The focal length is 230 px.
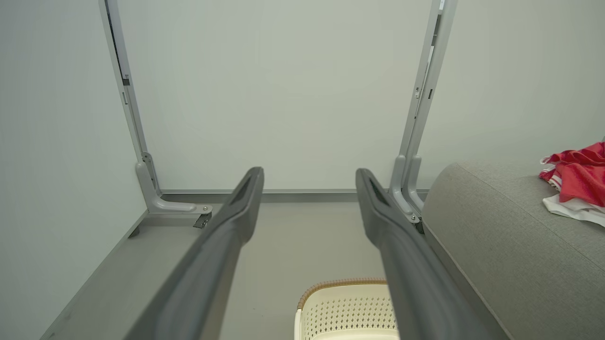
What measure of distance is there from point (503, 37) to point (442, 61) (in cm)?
23.0

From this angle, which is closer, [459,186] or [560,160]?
[560,160]

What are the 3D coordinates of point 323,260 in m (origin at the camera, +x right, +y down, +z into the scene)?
(0.064, 0.310, 0.726)

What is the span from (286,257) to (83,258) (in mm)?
517

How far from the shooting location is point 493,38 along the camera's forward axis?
2.516 feet

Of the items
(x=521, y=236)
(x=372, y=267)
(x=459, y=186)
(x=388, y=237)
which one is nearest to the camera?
(x=388, y=237)

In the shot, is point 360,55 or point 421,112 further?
point 421,112

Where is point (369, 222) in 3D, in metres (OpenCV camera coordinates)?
(0.026, 0.023, 0.090)

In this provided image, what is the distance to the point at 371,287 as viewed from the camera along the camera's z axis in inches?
19.47

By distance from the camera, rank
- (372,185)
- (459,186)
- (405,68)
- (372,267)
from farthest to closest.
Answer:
(405,68) > (372,267) > (459,186) > (372,185)

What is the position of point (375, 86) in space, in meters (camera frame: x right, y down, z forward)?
(0.251, -0.264, 0.803)

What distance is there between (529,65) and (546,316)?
2.866ft

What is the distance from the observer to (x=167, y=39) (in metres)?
0.683

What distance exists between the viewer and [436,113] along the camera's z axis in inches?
33.96

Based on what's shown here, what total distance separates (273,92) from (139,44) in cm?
42.7

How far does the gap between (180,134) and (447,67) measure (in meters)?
0.964

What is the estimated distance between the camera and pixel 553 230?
0.398 m

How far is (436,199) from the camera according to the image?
683 millimetres

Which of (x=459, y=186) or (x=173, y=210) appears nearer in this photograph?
(x=459, y=186)

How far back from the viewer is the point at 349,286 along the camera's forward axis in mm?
488

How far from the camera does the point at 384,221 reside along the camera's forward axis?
81 millimetres

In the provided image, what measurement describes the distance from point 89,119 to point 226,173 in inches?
17.47

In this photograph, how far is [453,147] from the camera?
0.929m
